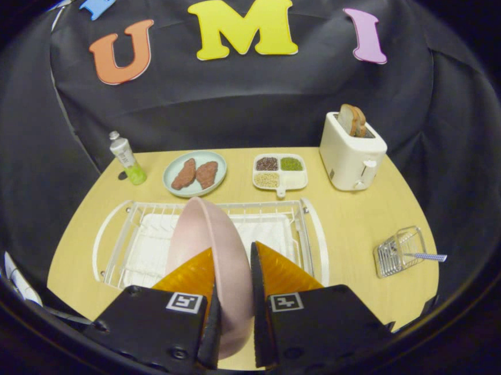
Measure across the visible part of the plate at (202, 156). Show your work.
Actual size ≈ 20.9 cm
Edge pixels: (163, 181), (226, 166)
Size in the image = √((226 − 163)² + (181 − 166)²) = 65 px
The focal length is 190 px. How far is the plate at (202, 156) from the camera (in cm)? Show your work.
Distance from the camera = focal length × actual size / size in the image = 190 × 20.9 / 65 = 61.1 cm
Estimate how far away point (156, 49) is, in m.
0.450
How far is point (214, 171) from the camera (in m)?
0.568
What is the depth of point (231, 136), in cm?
72.3
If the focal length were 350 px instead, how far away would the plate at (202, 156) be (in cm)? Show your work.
Distance from the camera = focal length × actual size / size in the image = 350 × 20.9 / 65 = 112.5 cm
